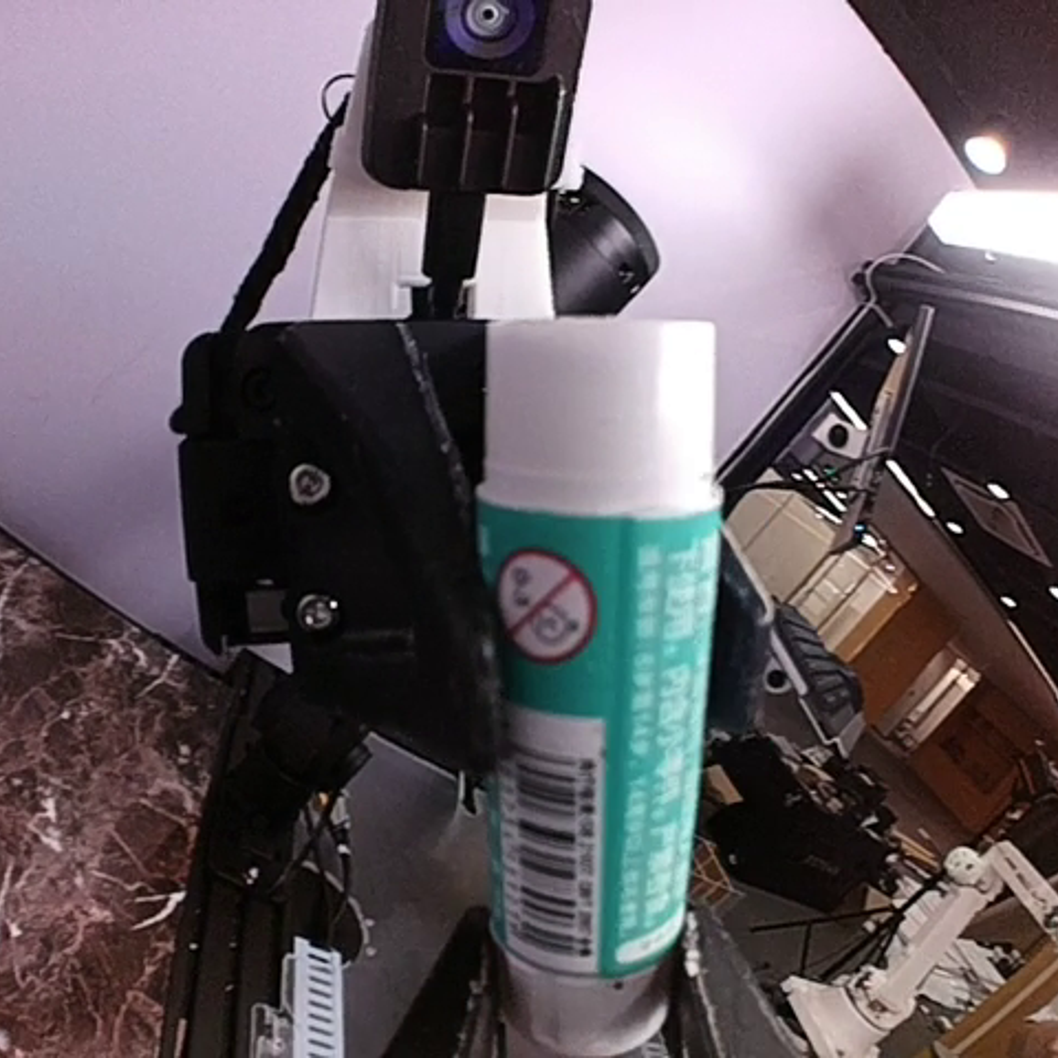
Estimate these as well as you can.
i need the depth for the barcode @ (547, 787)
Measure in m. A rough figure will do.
0.07 metres
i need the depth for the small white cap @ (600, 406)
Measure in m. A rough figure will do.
0.06 metres
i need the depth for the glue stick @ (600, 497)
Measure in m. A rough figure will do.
0.06 metres
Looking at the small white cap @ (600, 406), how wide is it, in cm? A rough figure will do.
2 centimetres
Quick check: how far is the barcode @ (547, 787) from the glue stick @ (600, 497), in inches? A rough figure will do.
1 inch
